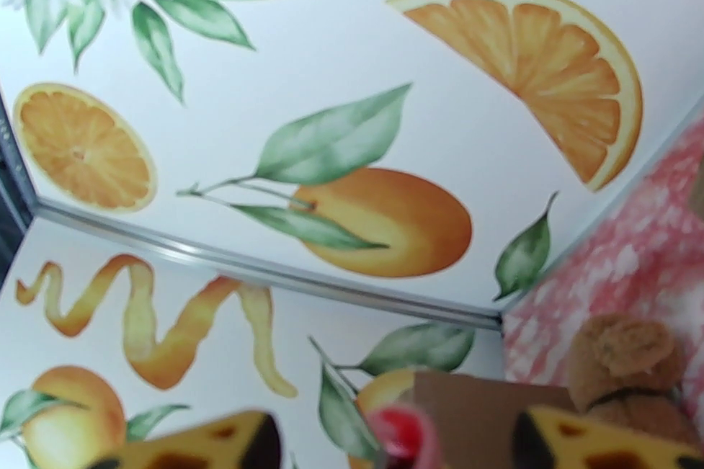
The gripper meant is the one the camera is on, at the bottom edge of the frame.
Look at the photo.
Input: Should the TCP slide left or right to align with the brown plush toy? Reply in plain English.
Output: To reach the brown plush toy, the hand has to go right.
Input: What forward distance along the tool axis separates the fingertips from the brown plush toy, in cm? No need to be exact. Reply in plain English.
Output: The approach-axis offset between the TCP and the brown plush toy is 19 centimeters.
